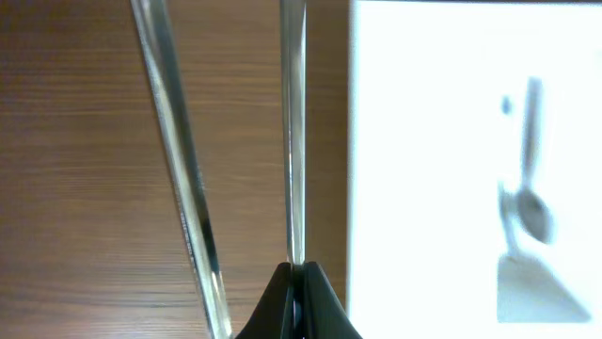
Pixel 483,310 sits 0.253 m from the camera.
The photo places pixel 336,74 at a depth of 0.251 m.
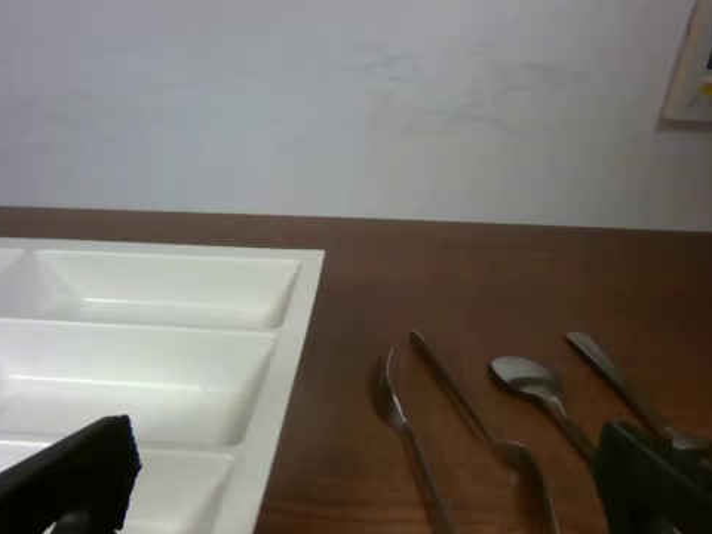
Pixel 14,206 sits 0.639 m from the camera.
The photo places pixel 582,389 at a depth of 0.358 m.
